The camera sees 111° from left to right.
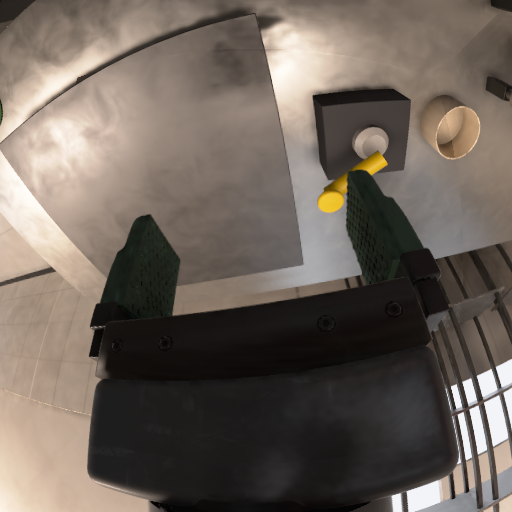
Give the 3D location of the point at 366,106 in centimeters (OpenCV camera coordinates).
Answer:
(14.3, -19.3, 28.3)

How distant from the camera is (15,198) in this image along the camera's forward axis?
0.40 m

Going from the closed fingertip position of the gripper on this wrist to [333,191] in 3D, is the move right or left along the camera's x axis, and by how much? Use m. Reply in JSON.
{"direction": "right", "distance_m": 0.099}

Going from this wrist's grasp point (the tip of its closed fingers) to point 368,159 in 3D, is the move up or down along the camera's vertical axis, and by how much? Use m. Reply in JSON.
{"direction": "up", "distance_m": 0.102}

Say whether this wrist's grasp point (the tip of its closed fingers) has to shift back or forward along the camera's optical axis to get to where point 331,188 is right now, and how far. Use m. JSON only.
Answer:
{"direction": "forward", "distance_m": 0.195}

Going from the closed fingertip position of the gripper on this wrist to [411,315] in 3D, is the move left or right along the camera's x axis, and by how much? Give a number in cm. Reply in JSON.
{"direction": "right", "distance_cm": 4.0}

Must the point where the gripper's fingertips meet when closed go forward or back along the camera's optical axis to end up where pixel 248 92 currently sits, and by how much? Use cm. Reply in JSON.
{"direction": "forward", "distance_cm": 13.7}

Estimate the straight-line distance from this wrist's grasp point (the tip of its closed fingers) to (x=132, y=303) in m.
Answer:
0.07

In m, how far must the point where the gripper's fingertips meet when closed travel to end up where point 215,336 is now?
0.08

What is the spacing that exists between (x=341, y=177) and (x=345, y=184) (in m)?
0.01

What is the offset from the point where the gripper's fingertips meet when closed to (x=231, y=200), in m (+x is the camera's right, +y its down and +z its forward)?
(-0.035, -0.066, 0.262)

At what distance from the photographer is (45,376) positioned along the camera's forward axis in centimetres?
122.1

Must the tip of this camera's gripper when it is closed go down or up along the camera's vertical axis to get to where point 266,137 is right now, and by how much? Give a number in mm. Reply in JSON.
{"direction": "up", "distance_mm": 134}

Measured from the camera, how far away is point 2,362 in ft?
4.44

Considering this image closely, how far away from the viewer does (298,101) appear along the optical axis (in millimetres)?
329

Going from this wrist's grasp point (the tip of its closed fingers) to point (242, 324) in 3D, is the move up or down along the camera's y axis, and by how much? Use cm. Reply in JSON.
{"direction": "down", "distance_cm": 3.6}

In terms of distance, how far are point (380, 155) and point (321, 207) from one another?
10.3 cm

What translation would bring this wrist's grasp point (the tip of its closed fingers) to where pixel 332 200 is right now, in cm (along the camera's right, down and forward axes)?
(10.0, -5.3, 19.3)

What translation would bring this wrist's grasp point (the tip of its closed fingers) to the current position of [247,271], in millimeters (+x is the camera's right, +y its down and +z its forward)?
(-15, 49, 400)

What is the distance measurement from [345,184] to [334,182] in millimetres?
15
